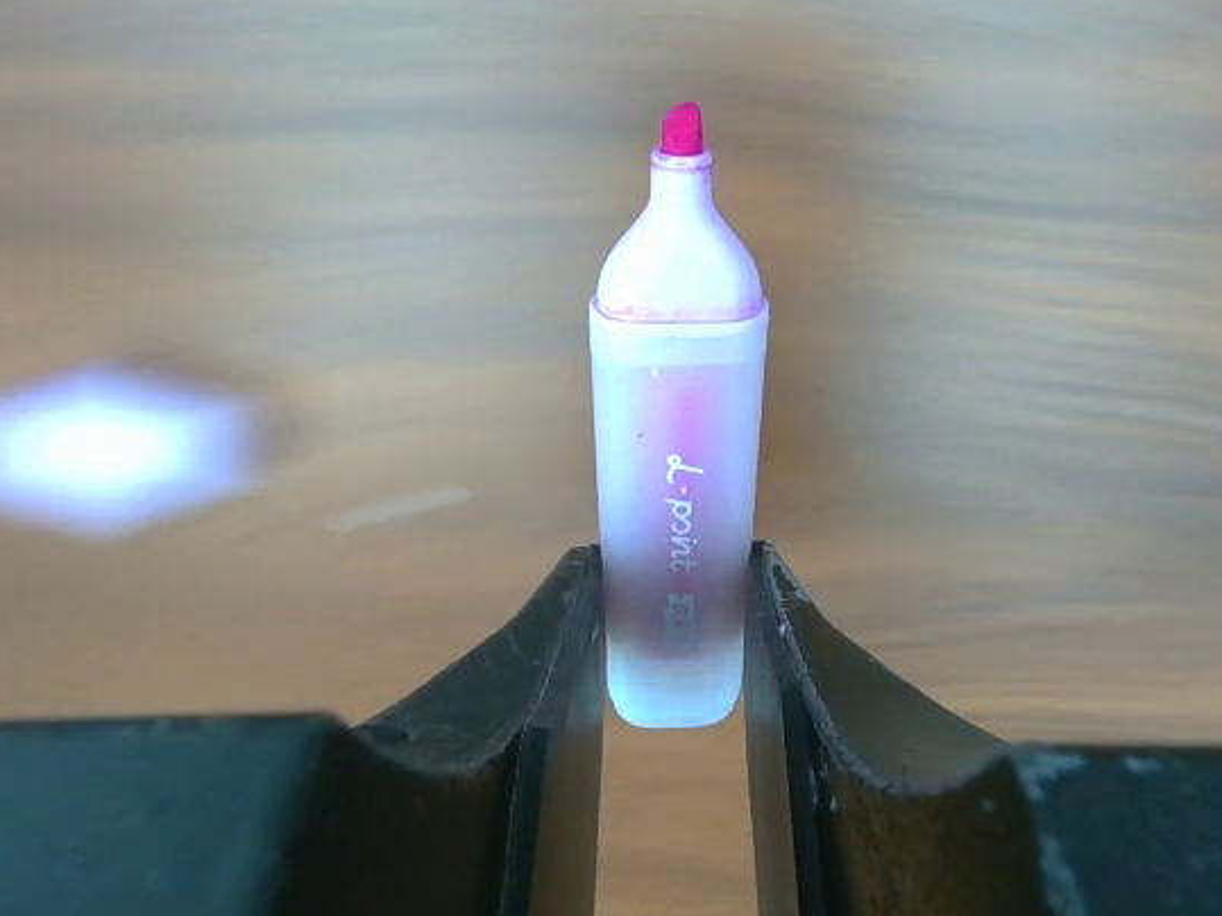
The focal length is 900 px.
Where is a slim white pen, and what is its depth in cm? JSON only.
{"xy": [679, 309], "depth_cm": 11.3}
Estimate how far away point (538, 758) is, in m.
0.071
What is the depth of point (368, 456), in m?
0.198
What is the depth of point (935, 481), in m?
0.186
